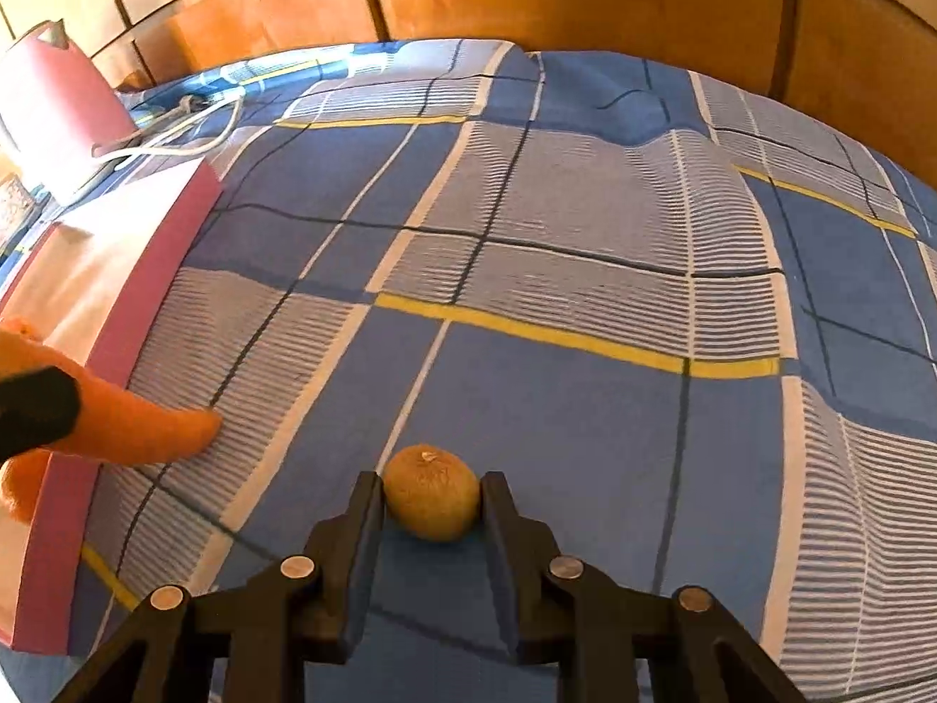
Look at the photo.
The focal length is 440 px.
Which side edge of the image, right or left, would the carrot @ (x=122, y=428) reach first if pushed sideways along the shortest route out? left
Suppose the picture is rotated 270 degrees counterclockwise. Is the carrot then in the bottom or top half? top
